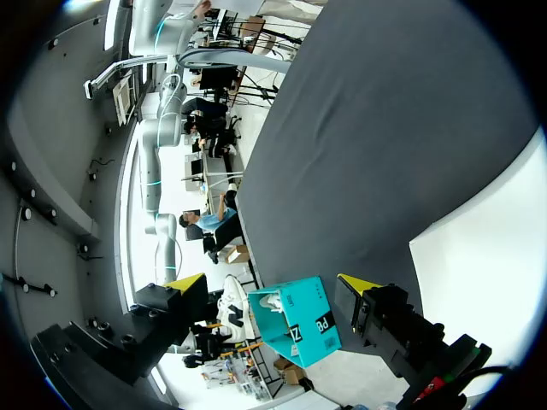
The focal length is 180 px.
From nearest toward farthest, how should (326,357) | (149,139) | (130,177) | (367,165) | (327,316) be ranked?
(367,165) → (327,316) → (149,139) → (326,357) → (130,177)

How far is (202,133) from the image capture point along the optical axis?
3103 mm

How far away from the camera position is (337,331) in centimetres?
47.3

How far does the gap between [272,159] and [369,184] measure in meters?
0.474

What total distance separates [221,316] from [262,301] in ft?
0.683

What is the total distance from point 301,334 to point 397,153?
530 mm

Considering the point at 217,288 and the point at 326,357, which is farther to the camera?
the point at 217,288

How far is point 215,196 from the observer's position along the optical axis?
3.452 meters

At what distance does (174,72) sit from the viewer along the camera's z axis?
0.624 m

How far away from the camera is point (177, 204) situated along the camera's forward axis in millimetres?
3380

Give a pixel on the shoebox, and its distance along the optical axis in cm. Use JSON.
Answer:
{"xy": [299, 320], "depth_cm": 45.7}

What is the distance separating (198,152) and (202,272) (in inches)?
101.96

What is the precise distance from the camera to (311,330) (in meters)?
0.451

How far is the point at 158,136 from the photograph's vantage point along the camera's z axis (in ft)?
1.809

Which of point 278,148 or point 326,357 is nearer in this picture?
point 278,148

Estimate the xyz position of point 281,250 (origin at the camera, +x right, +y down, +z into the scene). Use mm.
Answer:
(43, 180, 775)

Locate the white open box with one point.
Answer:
[487,248]

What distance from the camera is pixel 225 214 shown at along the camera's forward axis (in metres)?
2.225

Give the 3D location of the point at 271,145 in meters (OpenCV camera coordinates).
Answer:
(-0.002, -0.273, 0.738)
